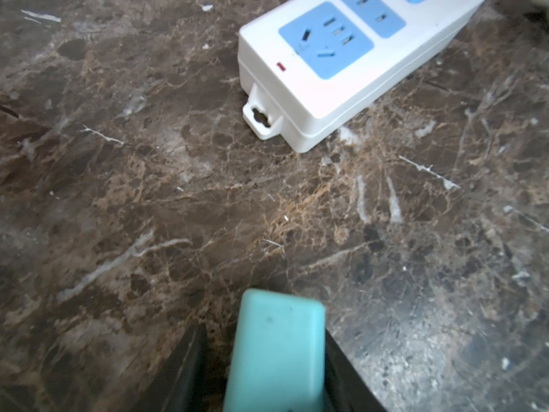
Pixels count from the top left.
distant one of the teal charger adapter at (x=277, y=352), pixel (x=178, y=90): pixel (x=178, y=90)
